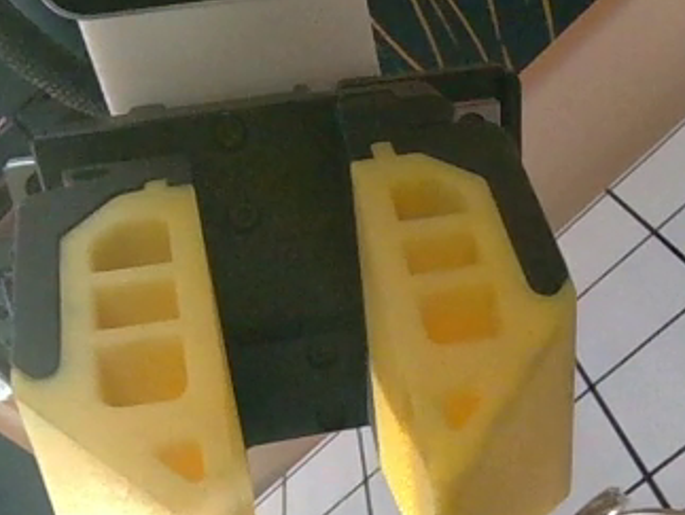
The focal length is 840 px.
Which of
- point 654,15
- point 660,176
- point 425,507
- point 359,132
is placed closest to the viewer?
point 425,507

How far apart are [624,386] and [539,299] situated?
0.447 metres

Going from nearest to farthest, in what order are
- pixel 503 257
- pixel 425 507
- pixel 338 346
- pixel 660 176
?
pixel 425 507 < pixel 503 257 < pixel 338 346 < pixel 660 176

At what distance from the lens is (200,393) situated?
101mm

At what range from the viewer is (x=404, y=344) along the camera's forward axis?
10.5 centimetres

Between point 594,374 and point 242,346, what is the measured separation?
442 millimetres

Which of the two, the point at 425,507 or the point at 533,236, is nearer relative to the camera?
the point at 425,507

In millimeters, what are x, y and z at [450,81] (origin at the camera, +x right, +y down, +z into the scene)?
(21, -33, 165)

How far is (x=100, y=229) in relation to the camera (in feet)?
0.408

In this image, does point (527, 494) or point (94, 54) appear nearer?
point (527, 494)

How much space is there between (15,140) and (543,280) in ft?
2.294

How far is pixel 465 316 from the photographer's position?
0.113 meters

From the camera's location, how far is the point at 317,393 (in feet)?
0.542

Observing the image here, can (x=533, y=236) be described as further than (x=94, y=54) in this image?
No

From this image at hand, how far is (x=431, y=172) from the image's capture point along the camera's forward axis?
0.131 metres

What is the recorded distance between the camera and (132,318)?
0.116m

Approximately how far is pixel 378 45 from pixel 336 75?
58.2cm

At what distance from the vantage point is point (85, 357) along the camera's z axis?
0.346 feet

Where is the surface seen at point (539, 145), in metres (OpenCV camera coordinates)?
(0.177, -0.099, 0.759)

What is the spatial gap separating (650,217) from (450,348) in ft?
1.886

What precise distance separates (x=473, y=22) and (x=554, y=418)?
2.148 ft

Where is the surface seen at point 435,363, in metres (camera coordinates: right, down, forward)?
(0.012, 0.013, 0.102)

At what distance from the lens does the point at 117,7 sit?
142mm
